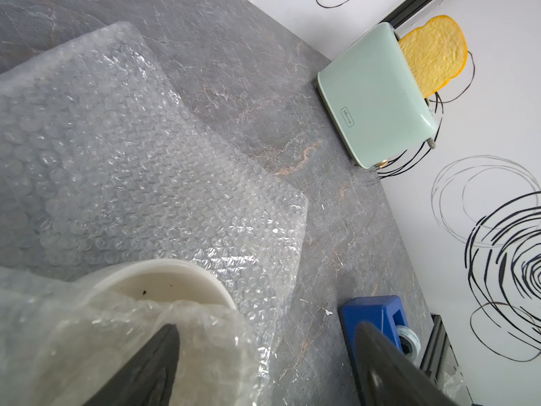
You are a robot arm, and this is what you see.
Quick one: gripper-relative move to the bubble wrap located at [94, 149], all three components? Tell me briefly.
It needs 5.0 in left, 1.5 in up and 4.4 in forward.

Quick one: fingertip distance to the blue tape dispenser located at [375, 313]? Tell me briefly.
10.9 in, roughly.

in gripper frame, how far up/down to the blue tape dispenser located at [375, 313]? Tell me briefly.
Move the gripper 7.1 in down.

